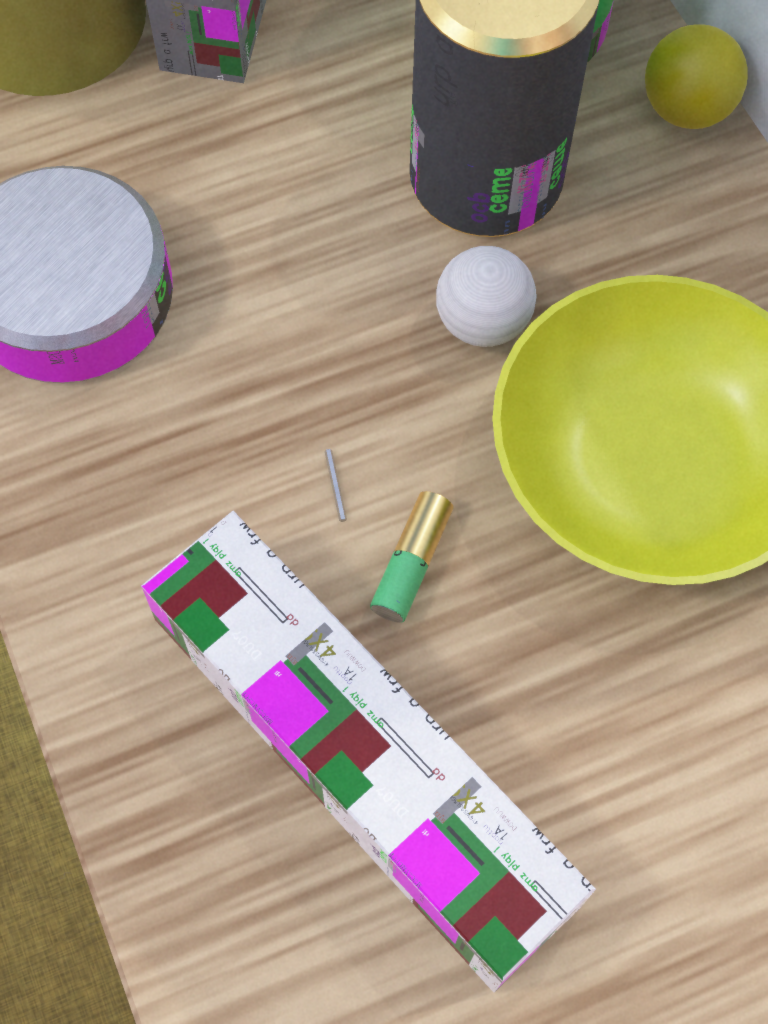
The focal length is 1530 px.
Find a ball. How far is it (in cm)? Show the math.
Pixel: (696, 76)
Edges: (696, 25), (696, 128)
Size in the image = 128 - 25 = 103 px
Actual size ≈ 4.2 cm
Distance = focal length × actual size / size in the image = 1530 × 4.2 / 103 = 62.4 cm
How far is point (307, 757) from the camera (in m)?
0.516
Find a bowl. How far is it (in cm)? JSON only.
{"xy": [643, 428], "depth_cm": 60.5}
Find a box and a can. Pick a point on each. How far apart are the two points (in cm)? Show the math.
Box: pixel (367, 750), depth ≈ 51.7 cm
Can: pixel (78, 274), depth ≈ 59.4 cm
Gap in the image plane ≈ 20.7 cm
Depth gap = 59.4 - 51.7 = 7.7 cm
Straight-line distance = √(gap in the image plane² + depth gap²) = √(20.7² + 7.7²) = 22.1 cm
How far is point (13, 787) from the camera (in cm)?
132.9
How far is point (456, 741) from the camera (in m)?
0.559
